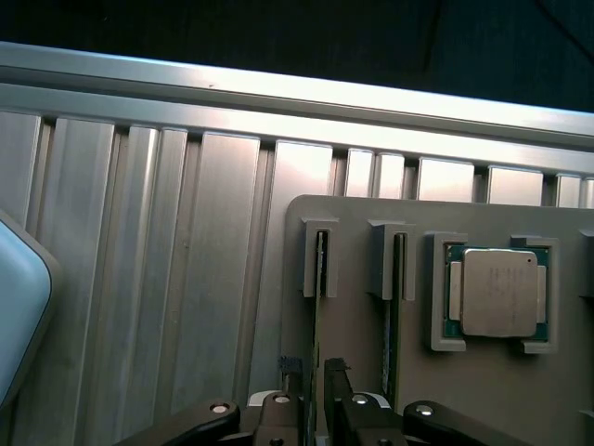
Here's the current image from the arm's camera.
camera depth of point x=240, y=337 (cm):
19.6
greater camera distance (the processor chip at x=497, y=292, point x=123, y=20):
point x=123, y=20
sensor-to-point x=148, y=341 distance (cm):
19.5
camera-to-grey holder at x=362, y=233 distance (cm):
19.3
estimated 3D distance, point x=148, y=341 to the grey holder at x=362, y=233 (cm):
12.8
